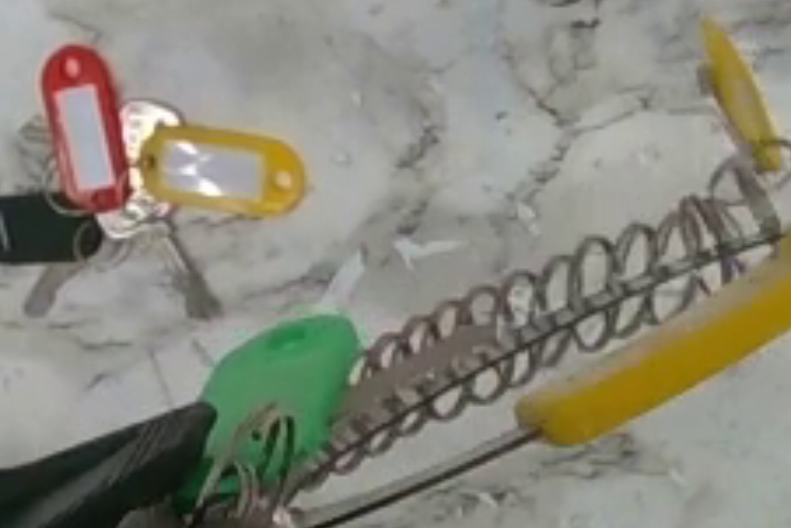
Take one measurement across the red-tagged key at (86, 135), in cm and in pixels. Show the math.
True span ≈ 4.8 cm
Opposite edges: (71, 46), (99, 211)
Apparent span = √((99 - 71)² + (211 - 46)²) = 167 px
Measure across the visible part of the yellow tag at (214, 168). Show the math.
True span ≈ 4.9 cm
Opposite edges: (140, 158), (307, 182)
Apparent span = √((307 - 140)² + (182 - 158)²) = 169 px
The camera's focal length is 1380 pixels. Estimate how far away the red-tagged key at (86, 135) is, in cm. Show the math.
Distance = focal length · true span / apparent span = 1380 · 4.8 / 167 = 39.7 cm
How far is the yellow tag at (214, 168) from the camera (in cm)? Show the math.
Distance = focal length · true span / apparent span = 1380 · 4.9 / 169 = 40.0 cm
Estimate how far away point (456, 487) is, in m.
0.402
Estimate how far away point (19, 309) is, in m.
0.444
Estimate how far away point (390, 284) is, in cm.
38.5
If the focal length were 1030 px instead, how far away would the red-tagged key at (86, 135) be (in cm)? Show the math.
Distance = focal length · true span / apparent span = 1030 · 4.8 / 167 = 29.6 cm
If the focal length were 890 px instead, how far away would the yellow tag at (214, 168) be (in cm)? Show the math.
Distance = focal length · true span / apparent span = 890 · 4.9 / 169 = 25.8 cm
